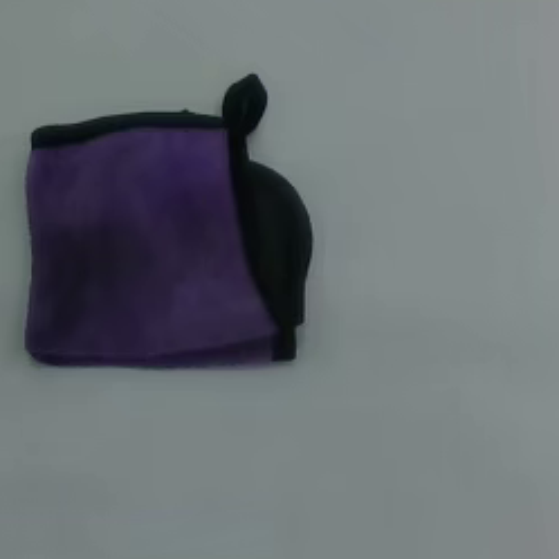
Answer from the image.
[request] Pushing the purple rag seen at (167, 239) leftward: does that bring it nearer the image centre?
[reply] no
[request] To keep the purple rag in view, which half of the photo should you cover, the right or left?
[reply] right
